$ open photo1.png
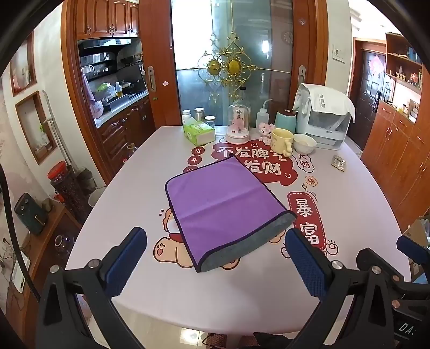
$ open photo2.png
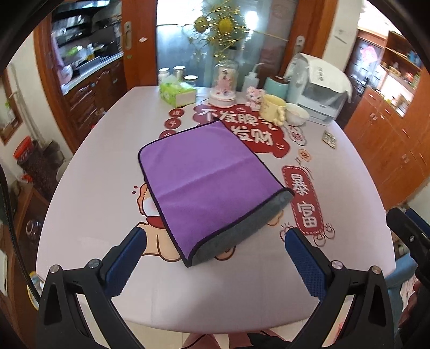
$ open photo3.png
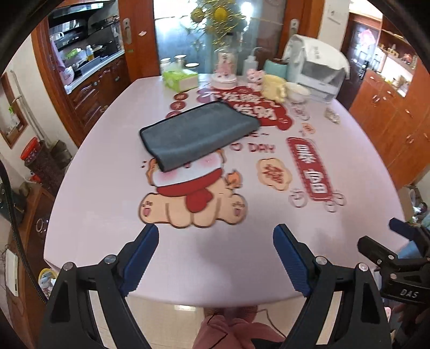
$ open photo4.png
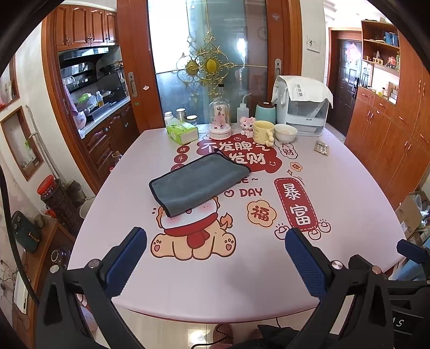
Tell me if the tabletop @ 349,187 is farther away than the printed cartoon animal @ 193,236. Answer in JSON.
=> {"estimate": true}
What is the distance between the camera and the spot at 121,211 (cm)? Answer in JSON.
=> {"estimate_cm": 46}
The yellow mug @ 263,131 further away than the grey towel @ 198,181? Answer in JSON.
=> {"estimate": true}
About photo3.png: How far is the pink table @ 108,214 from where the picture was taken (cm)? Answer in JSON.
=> {"estimate_cm": 29}
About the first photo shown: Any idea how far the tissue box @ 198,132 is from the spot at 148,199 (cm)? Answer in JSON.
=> {"estimate_cm": 35}
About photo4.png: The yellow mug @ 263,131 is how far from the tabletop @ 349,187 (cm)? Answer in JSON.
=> {"estimate_cm": 42}
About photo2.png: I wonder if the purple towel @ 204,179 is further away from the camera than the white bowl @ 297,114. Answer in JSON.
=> {"estimate": false}
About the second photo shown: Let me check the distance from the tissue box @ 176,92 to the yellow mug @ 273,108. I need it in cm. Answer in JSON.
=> {"estimate_cm": 35}
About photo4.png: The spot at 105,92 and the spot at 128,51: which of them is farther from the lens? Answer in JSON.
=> {"estimate": "spot at 105,92"}
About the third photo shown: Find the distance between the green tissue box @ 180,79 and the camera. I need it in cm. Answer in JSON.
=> {"estimate_cm": 52}
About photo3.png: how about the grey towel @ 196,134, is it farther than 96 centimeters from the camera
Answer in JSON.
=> {"estimate": false}
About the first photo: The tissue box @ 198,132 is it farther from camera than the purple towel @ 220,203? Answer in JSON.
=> {"estimate": true}
